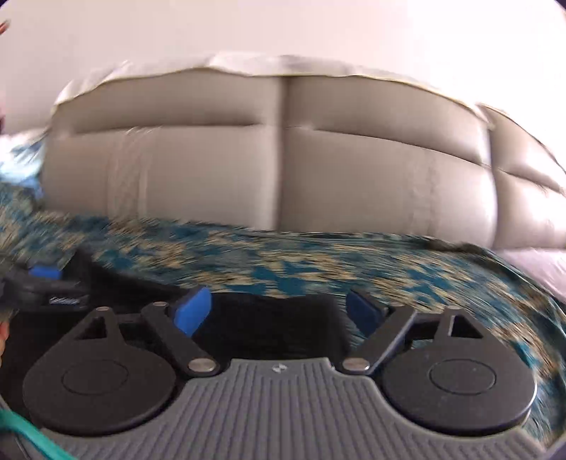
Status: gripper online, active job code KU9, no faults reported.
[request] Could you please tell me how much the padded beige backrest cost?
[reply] I'm sorry, but I can't tell its price from a photo.
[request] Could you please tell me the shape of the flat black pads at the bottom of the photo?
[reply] Round, like discs
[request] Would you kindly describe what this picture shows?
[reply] A black gripper with blue parts is in front of a patterned cover with dark fabric lying on it, and a padded beige backrest stands behind.
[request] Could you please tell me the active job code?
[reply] KU9
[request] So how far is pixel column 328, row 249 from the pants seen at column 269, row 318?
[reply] 25.7 cm
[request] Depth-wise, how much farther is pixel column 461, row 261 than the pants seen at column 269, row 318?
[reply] 22.3 cm
